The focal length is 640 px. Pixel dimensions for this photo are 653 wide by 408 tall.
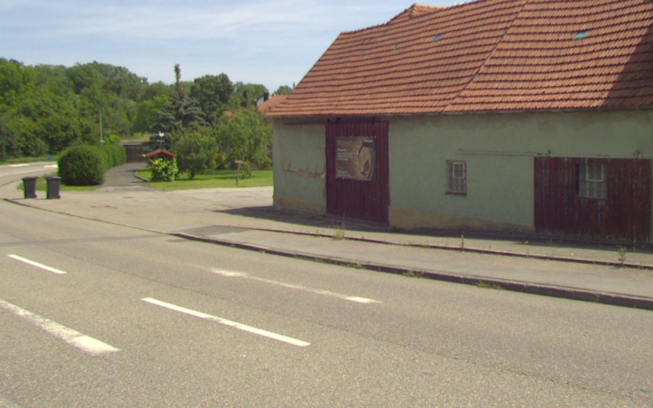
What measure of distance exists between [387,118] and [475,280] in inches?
454

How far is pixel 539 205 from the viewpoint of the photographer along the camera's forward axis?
15.8 m

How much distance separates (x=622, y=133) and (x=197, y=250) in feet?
31.7

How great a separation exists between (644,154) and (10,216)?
74.2 ft

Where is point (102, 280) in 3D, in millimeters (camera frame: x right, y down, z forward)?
(-3440, 1141, 10206)

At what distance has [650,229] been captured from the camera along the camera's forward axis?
1344 centimetres

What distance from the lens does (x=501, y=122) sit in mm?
16582

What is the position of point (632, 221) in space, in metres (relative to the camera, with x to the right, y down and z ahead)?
(6.68, 0.38, 13.77)

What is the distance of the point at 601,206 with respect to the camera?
14347 millimetres

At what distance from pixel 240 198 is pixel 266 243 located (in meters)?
24.7

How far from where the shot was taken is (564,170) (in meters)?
15.1

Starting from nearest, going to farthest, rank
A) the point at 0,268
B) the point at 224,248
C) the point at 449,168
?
the point at 0,268
the point at 224,248
the point at 449,168

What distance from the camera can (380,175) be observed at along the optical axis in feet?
69.7

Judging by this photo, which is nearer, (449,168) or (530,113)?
(530,113)

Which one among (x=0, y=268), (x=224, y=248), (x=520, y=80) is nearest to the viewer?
(x=0, y=268)

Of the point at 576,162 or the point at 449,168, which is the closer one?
the point at 576,162

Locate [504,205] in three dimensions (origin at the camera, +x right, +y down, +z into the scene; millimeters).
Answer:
(4702, 38, 16733)

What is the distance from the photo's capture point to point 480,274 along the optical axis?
9.44 metres

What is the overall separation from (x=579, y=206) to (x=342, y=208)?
33.1 ft

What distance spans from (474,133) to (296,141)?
33.2 ft

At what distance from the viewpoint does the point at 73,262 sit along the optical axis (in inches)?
489

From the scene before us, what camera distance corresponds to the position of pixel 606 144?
1416 cm

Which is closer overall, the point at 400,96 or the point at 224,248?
the point at 224,248
